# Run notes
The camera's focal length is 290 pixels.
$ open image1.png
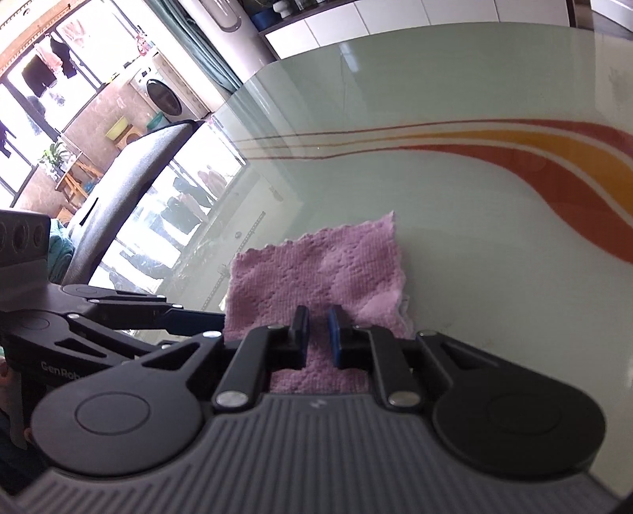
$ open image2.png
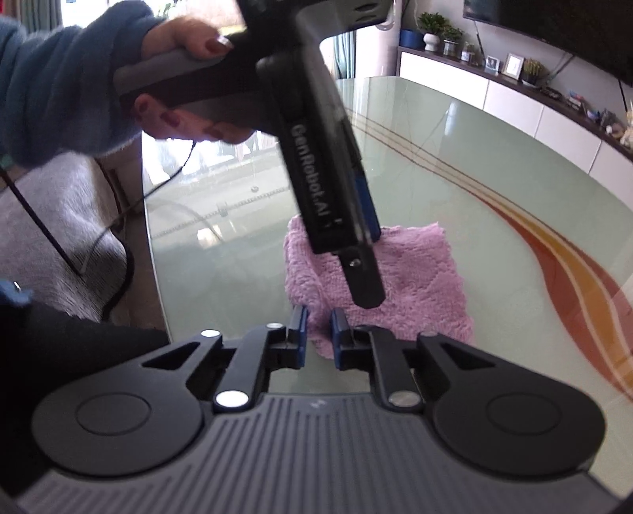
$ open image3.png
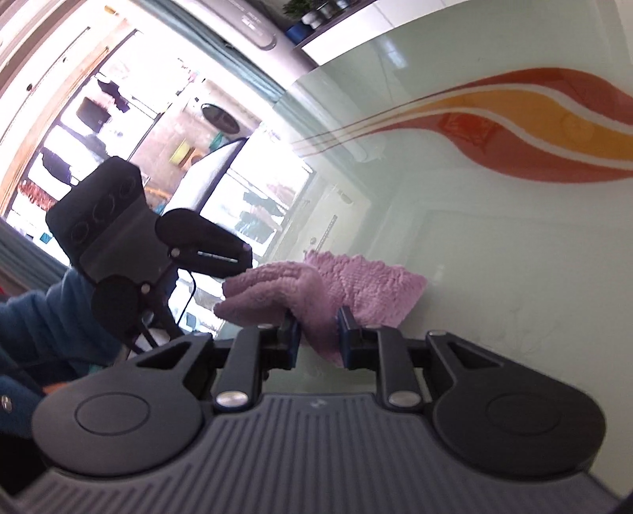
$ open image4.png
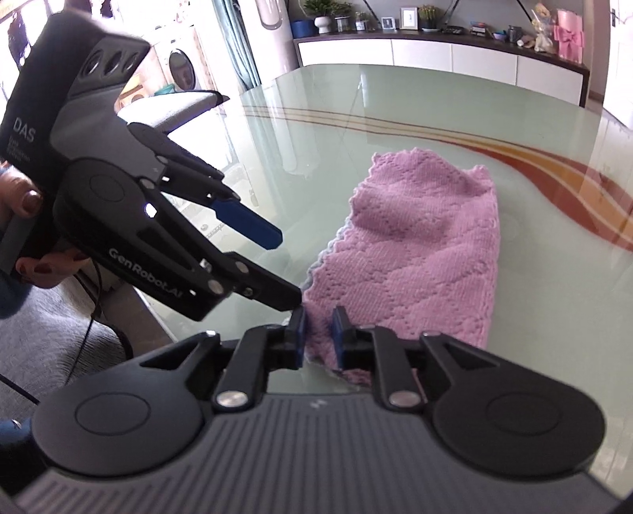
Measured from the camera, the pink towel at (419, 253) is 181 mm away.
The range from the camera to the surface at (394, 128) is 351 mm.
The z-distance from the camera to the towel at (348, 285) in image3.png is 162 mm.
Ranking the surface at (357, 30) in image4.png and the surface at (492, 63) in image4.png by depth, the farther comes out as the surface at (357, 30) in image4.png.
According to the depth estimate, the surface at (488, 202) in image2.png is 323 mm from the camera.
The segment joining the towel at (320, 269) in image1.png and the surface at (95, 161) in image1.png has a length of 3874 mm.
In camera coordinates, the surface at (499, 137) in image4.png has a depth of 306 mm.
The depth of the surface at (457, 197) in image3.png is 198 mm.
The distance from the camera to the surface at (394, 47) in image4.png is 1464 mm.
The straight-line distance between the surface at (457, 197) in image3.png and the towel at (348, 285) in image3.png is 109 mm.
